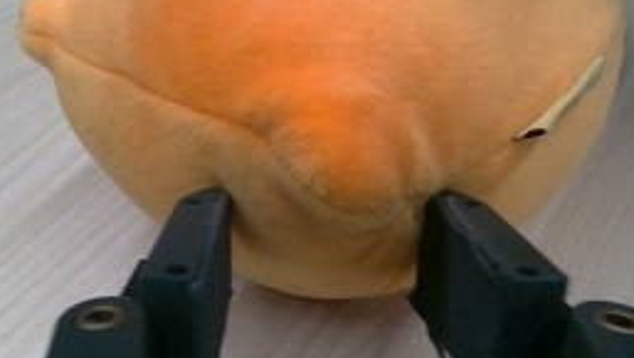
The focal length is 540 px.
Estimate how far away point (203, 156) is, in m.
0.10
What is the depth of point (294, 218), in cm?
9.6
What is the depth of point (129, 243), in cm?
17.8
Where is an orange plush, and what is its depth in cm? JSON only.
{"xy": [329, 62], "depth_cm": 10.6}
